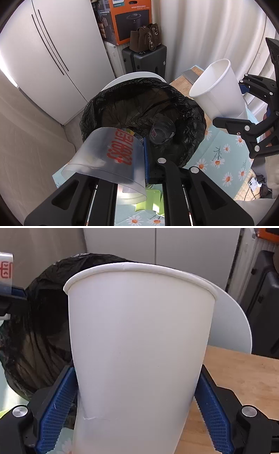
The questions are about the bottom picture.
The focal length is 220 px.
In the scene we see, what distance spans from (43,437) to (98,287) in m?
0.062

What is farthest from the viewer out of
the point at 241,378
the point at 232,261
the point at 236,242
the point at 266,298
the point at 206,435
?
the point at 232,261

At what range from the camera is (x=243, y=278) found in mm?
1066

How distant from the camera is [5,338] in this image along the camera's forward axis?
230 millimetres

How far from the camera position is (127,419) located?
8.1 centimetres

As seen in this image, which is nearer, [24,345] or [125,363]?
[125,363]

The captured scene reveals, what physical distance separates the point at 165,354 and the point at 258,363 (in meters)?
0.380

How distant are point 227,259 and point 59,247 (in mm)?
1010

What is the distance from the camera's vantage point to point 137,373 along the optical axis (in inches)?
3.15

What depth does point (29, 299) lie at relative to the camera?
0.937 ft

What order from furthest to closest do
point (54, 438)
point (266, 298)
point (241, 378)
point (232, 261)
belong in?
point (232, 261) > point (266, 298) > point (241, 378) > point (54, 438)

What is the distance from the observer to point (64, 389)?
0.093 metres

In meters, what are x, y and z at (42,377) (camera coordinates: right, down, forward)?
(-0.151, 0.062, 0.313)

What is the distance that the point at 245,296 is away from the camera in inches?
40.69

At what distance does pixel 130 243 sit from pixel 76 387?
53.11 inches

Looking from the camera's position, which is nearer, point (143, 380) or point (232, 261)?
point (143, 380)

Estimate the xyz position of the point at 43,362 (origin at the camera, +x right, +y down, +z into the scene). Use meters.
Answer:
(-0.157, 0.039, 0.330)

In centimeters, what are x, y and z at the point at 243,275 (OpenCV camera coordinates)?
(58.1, -34.9, 105.4)

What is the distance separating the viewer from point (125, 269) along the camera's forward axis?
7.7 cm

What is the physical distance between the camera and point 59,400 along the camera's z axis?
88mm

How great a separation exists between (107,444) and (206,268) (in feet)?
4.509

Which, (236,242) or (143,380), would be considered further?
(236,242)

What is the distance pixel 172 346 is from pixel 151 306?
18 mm
